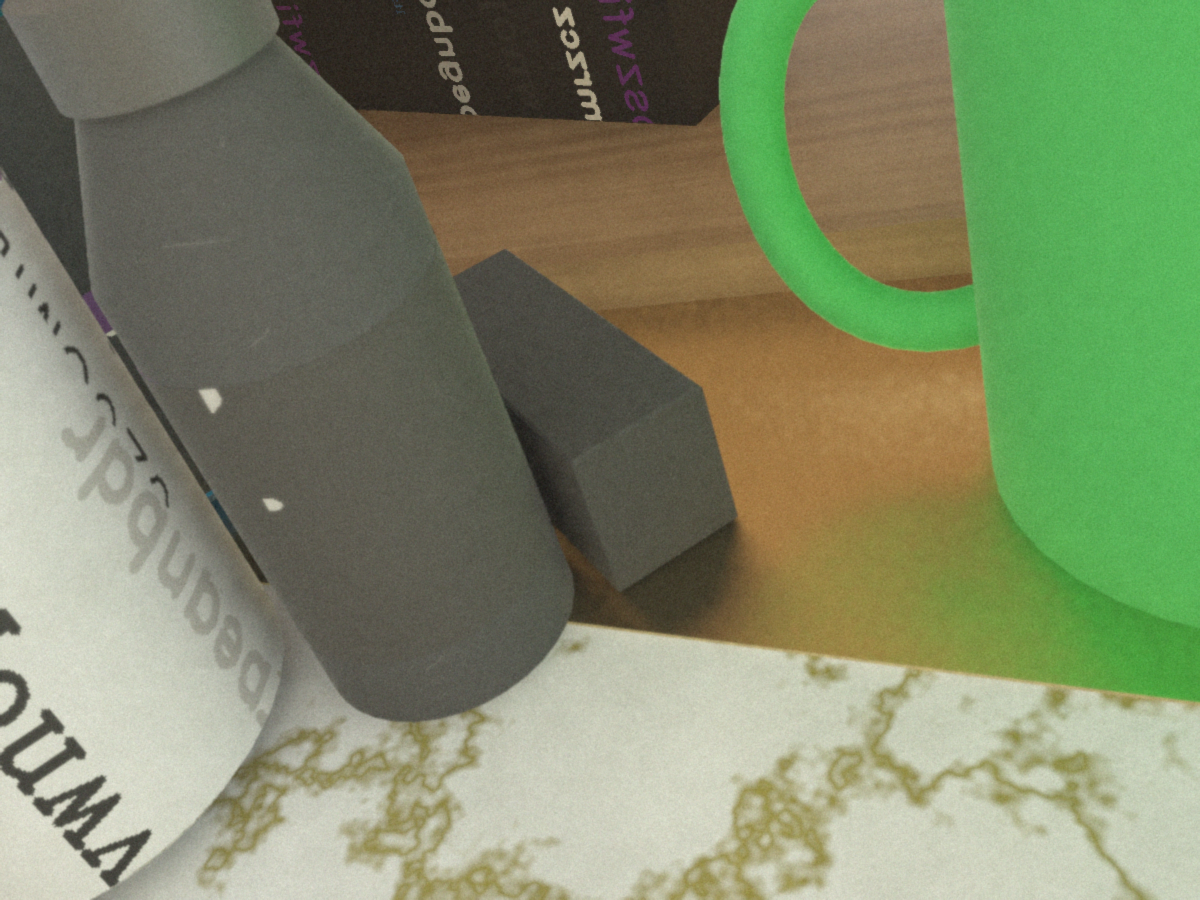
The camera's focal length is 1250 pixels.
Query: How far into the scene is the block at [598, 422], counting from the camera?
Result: 0.205 m
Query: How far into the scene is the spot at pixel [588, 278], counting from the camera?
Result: 0.286 m
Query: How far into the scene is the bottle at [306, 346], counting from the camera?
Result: 0.162 m
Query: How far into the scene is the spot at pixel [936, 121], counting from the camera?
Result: 0.288 m
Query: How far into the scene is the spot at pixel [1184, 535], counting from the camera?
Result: 0.170 m
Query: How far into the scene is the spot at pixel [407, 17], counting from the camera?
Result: 0.355 m
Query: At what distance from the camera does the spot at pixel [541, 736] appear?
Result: 0.199 m
